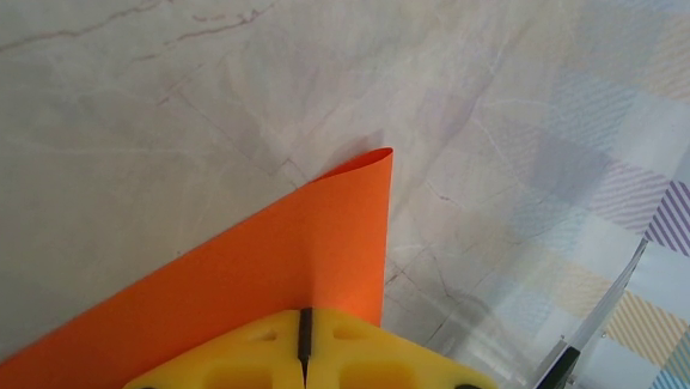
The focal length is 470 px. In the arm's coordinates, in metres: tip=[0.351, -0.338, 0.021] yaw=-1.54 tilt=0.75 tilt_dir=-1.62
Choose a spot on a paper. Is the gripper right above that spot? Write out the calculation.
Paper: pixel (284, 251)
Where the gripper would land: (296, 328)
Gap right in the image ≈ -0.005 m
Gap up in the image ≈ 0.024 m
Image right, in the arm's axes = (cos(yaw), sin(yaw)) = (cos(-1.54), sin(-1.54)) = (0.031, -1.000)
Image up, in the arm's axes = (-sin(yaw), cos(yaw)) = (1.000, 0.031)
Move = gap right × image right + gap up × image up = -0.005 × (0.031, -1.000) + 0.024 × (1.000, 0.031) = (0.024, 0.006) m
Goal = tip + move = (0.351, -0.338) + (0.024, 0.006) = (0.375, -0.332) m
Distance to move = √(0.024² + 0.006²) = 0.025 m
Lined up (within 0.02 m)? 0.025 ≥ 0.02, so no
